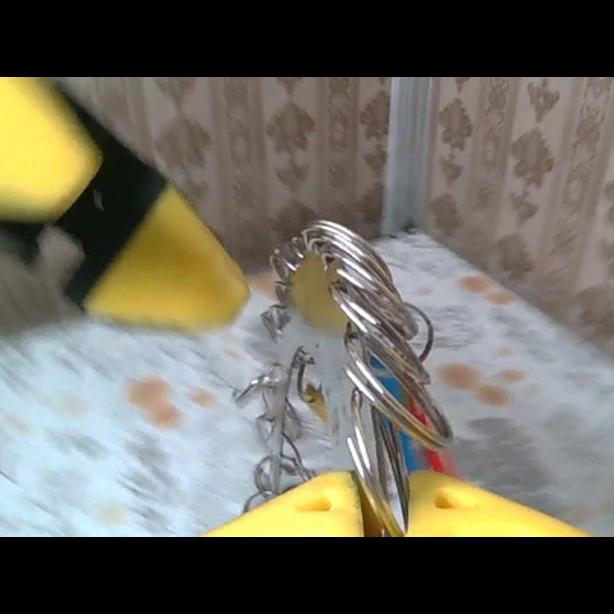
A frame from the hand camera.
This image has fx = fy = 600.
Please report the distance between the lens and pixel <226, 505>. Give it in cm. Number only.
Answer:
48
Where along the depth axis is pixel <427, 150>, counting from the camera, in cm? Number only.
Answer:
85
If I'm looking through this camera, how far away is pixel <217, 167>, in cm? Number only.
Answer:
76
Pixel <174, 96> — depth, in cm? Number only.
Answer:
69
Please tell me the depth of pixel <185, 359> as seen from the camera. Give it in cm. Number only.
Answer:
64
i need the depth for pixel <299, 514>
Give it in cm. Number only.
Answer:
8
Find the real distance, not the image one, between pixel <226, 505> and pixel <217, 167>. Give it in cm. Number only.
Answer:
43
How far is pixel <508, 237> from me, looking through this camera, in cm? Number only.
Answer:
75
